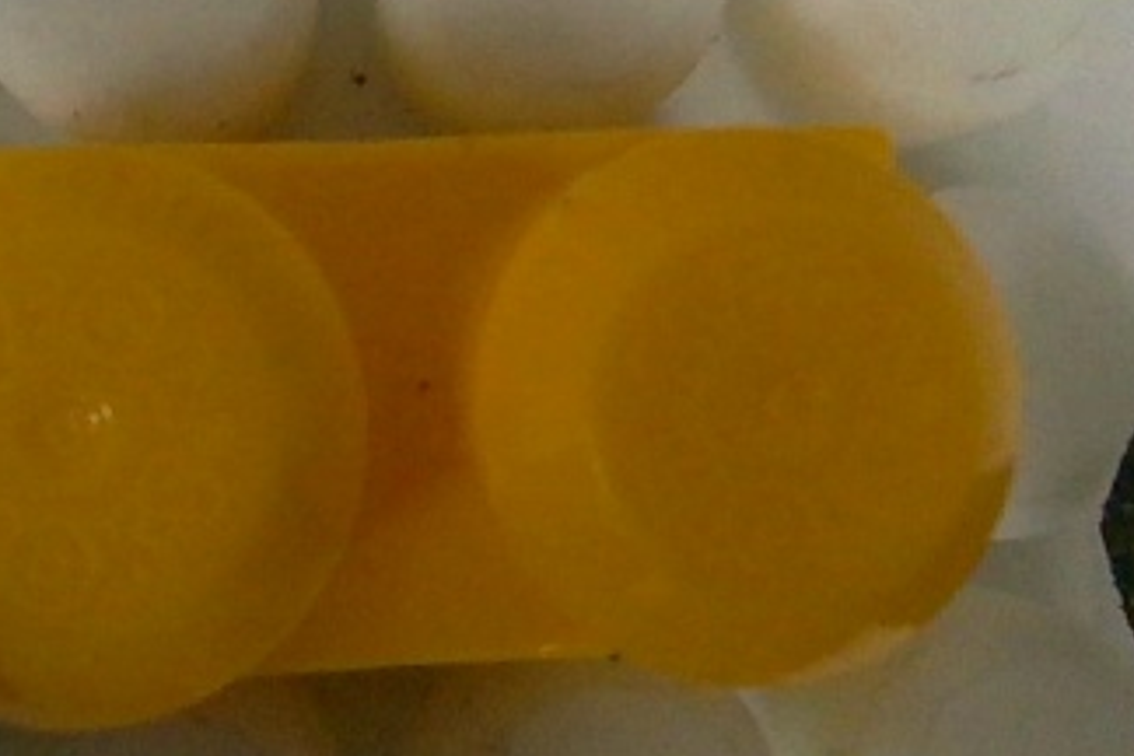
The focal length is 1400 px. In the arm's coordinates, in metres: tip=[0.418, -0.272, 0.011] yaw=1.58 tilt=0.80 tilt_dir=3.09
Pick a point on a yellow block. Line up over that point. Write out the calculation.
Yellow block: at (393, 428)
Where the gripper would land: (514, 472)
Error right in the picture ≈ -0.011 m
Error up in the picture ≈ 0.000 m
Picture right, in the arm's axes = (cos(yaw), sin(yaw)) = (cos(1.58), sin(1.58)) = (-0.009, 1.000)
Picture up, in the arm's axes = (-sin(yaw), cos(yaw)) = (-1.000, -0.009)
Move = error right · picture right + error up · picture up = -0.011 · (-0.009, 1.000) + 0.000 · (-1.000, -0.009) = (0.000, -0.011) m
Target = tip + move = (0.418, -0.272) + (0.000, -0.011) = (0.418, -0.283) m
Length of the move = √(0.000² + (-0.011)²) = 0.011 m
Lined up already (within 0.02 m)? 0.011 < 0.02, so yes
